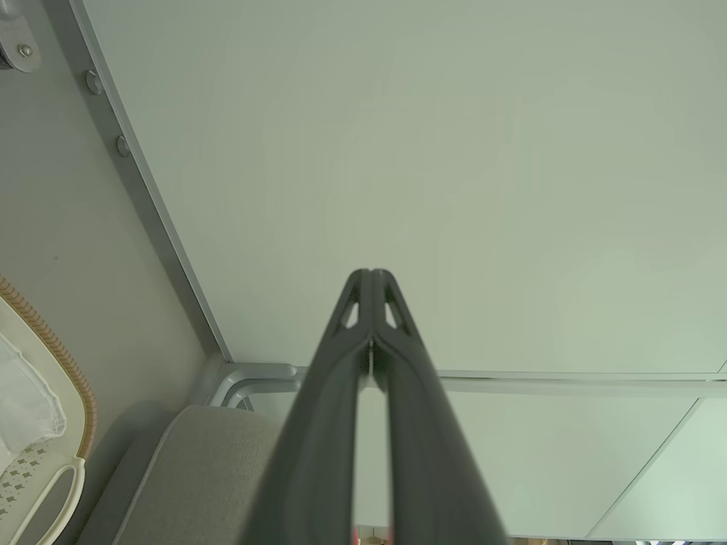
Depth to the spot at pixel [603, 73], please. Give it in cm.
The camera is 45.4 cm from the spot at pixel [603, 73].
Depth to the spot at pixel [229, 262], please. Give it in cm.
The camera is 71.6 cm from the spot at pixel [229, 262].
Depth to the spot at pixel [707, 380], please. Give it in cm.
The camera is 76.5 cm from the spot at pixel [707, 380].
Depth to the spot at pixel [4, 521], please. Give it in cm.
The camera is 35.7 cm from the spot at pixel [4, 521].
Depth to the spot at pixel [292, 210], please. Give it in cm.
The camera is 63.2 cm from the spot at pixel [292, 210].
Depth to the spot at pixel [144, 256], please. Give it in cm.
The camera is 71.2 cm from the spot at pixel [144, 256].
